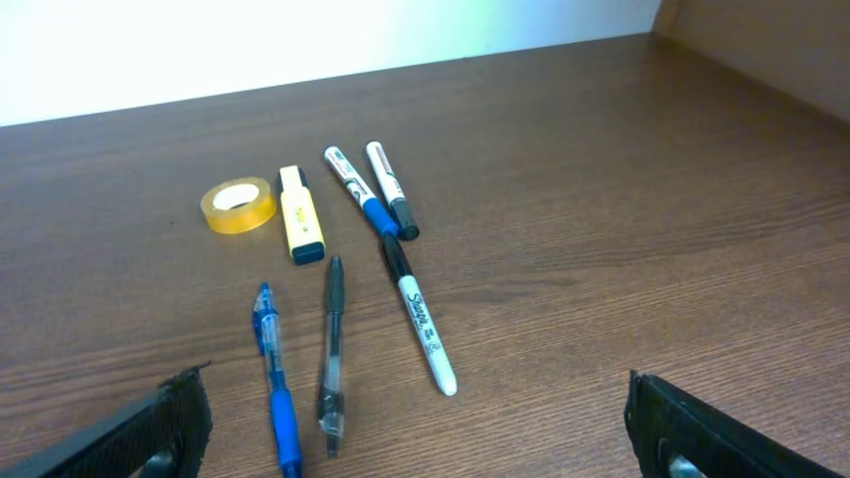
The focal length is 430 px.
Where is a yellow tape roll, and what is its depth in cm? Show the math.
Pixel: (237, 205)
Endpoints: (206, 216), (269, 195)
Size in pixels = √((269 - 206)² + (216 - 195)²) = 66 px
Physical size ≈ 5.2 cm
Distance from the camera = focal length × physical size / size in pixels = 430 × 5.2 / 66 = 33.9 cm
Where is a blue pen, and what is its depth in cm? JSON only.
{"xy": [267, 320], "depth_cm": 27.6}
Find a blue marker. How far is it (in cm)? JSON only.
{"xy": [376, 213], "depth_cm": 34.2}
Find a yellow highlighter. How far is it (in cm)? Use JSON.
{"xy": [306, 239], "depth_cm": 32.2}
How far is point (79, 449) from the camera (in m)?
0.06
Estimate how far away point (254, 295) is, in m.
0.30
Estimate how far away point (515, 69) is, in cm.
57.7
